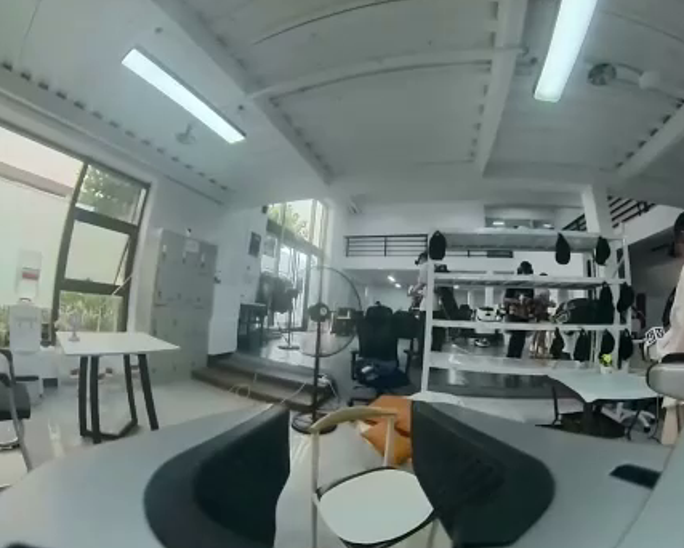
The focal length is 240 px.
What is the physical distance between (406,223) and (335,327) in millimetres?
4426

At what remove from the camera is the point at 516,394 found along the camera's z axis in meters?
2.328

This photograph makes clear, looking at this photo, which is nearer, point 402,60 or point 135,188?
point 402,60

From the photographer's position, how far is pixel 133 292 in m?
2.835

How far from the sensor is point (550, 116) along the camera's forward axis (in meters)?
1.738

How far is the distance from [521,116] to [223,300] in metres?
4.697

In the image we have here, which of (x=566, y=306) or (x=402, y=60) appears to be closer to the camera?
(x=402, y=60)

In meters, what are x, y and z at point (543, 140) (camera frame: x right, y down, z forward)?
(2.309, -1.570, 2.093)

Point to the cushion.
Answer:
[378,510]

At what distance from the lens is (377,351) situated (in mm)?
2825

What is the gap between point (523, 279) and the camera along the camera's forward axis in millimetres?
1991

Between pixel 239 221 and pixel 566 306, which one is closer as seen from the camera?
pixel 566 306

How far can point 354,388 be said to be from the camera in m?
2.631

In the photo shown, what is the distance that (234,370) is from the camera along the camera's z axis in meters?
3.300

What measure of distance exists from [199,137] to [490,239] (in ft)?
12.066

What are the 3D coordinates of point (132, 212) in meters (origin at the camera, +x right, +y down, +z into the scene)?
(-3.107, -0.928, 2.916)

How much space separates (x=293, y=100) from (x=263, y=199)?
208.2cm

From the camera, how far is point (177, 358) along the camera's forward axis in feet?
9.573
